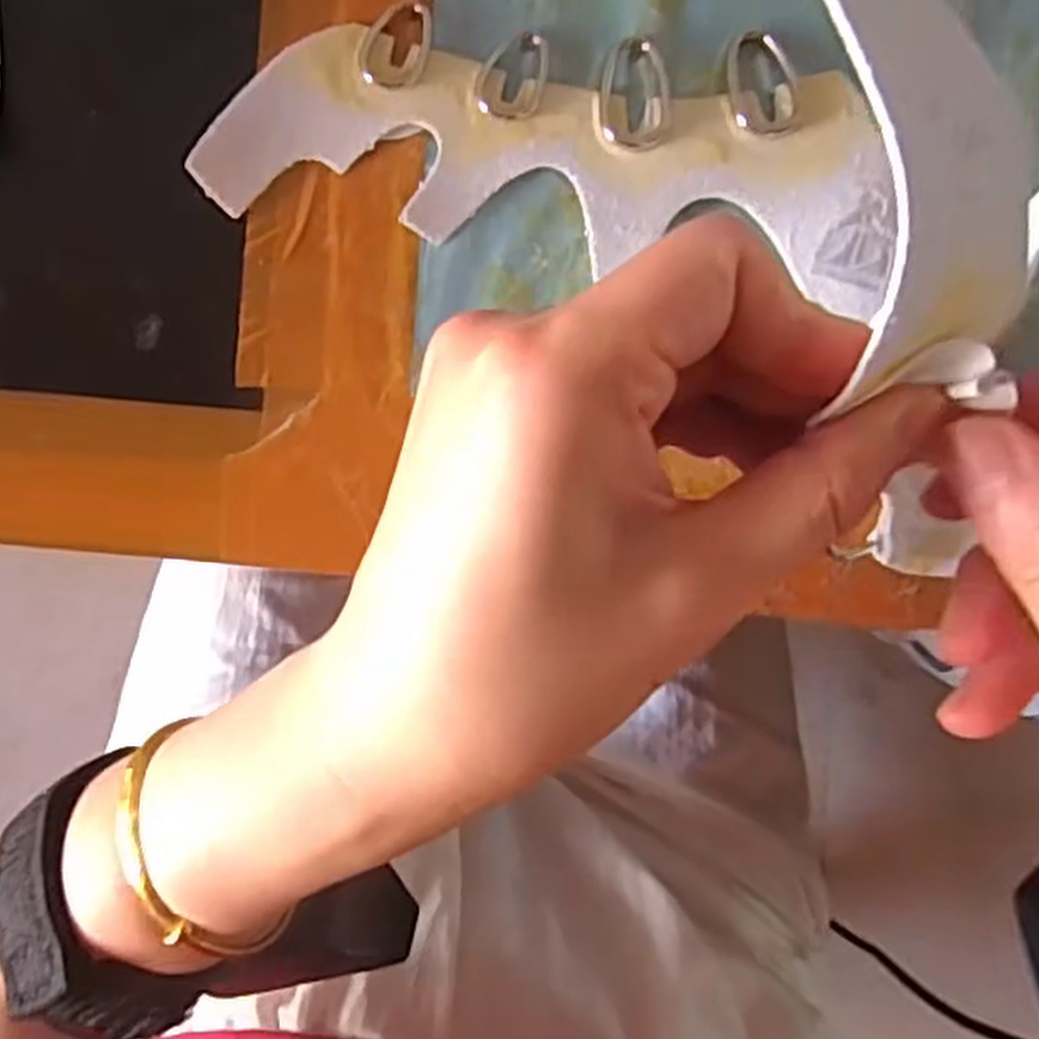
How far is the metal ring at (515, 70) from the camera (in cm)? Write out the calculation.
Opposite edges: (518, 33), (518, 120)
Real size ≈ 2.5 cm
Size in pixels = 120 - 33 = 87 px
Focal length ≈ 940 px
Distance from the camera = focal length * real size / size in pixels = 940 * 2.5 / 87 = 27.0 cm
